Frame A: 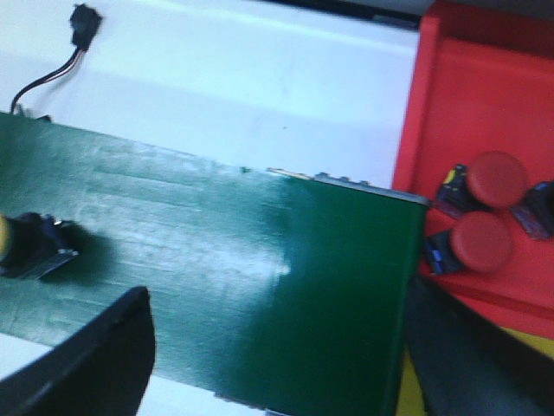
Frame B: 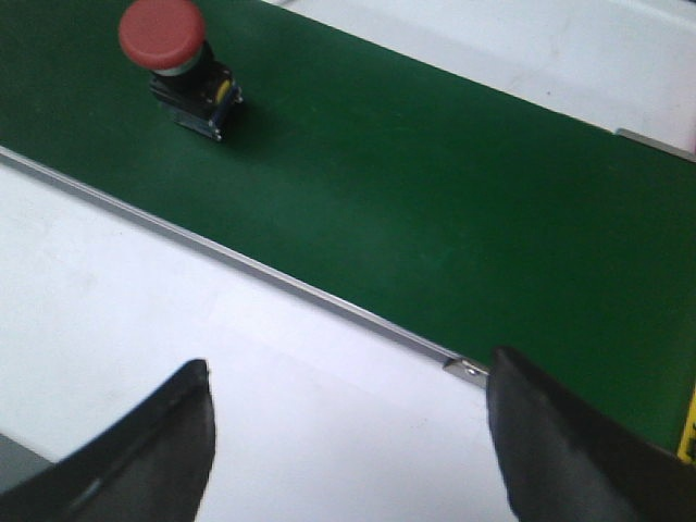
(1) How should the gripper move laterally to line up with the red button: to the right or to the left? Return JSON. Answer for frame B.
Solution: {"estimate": "left"}
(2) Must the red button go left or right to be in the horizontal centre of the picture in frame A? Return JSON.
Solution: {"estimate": "left"}
